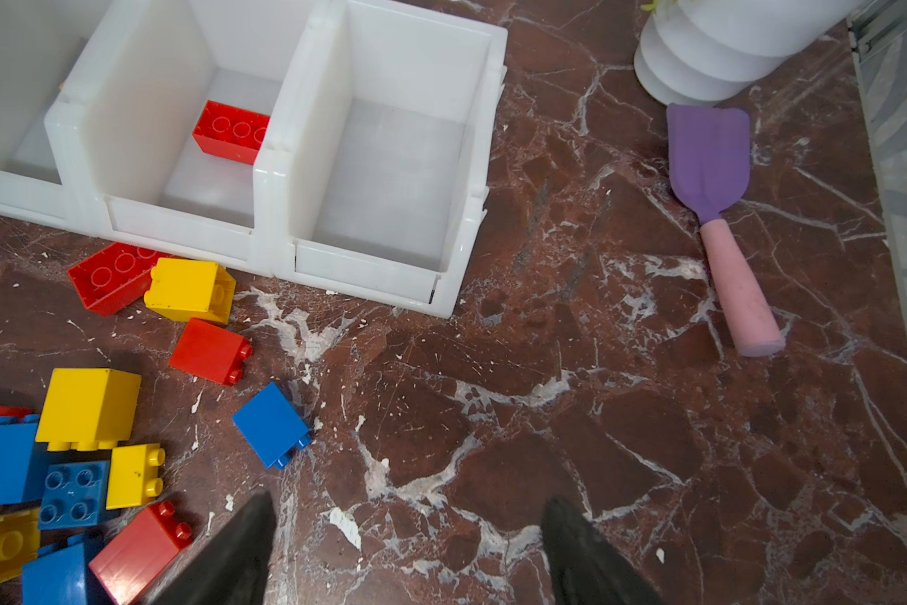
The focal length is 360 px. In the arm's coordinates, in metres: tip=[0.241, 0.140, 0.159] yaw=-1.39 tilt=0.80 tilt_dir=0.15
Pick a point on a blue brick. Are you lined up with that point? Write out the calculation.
Blue brick: at (66, 597)
Where the gripper would land if lowered vertically: (399, 466)
Gap right in the image ~ -0.180 m
Gap up in the image ~ -0.061 m
Image right, in the arm's axes = (cos(yaw), sin(yaw)) = (cos(-1.39), sin(-1.39)) = (0.180, -0.984)
Image up, in the arm's axes = (-sin(yaw), cos(yaw)) = (0.984, 0.180)
Move = gap right * image right + gap up * image up = -0.180 * (0.180, -0.984) + (-0.061) * (0.984, 0.180) = (-0.092, 0.166) m
Target = tip + move = (0.241, 0.140) + (-0.092, 0.166) = (0.149, 0.306) m
Distance to move = sqrt((-0.092)**2 + 0.166**2) = 0.190 m
Lined up (within 0.02 m)? 0.190 >= 0.02, so no
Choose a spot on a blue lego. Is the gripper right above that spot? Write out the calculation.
Blue lego: at (271, 426)
Where the gripper would land if lowered vertically: (399, 466)
Gap right in the image ~ -0.080 m
Gap up in the image ~ 0.023 m
Image right, in the arm's axes = (cos(yaw), sin(yaw)) = (cos(-1.39), sin(-1.39)) = (0.180, -0.984)
Image up, in the arm's axes = (-sin(yaw), cos(yaw)) = (0.984, 0.180)
Move = gap right * image right + gap up * image up = -0.080 * (0.180, -0.984) + 0.023 * (0.984, 0.180) = (0.008, 0.083) m
Target = tip + move = (0.241, 0.140) + (0.008, 0.083) = (0.249, 0.223) m
Distance to move = sqrt(0.008**2 + 0.083**2) = 0.083 m
Lined up (within 0.02 m)? 0.083 >= 0.02, so no
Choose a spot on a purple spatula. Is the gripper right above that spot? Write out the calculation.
Purple spatula: at (710, 133)
Where the gripper would land if lowered vertically: (399, 466)
Gap right in the image ~ 0.261 m
Gap up in the image ~ 0.245 m
Image right, in the arm's axes = (cos(yaw), sin(yaw)) = (cos(-1.39), sin(-1.39)) = (0.180, -0.984)
Image up, in the arm's axes = (-sin(yaw), cos(yaw)) = (0.984, 0.180)
Move = gap right * image right + gap up * image up = 0.261 * (0.180, -0.984) + 0.245 * (0.984, 0.180) = (0.288, -0.213) m
Target = tip + move = (0.241, 0.140) + (0.288, -0.213) = (0.529, -0.073) m
Distance to move = sqrt(0.288**2 + (-0.213)**2) = 0.358 m
Lined up (within 0.02 m)? 0.358 >= 0.02, so no
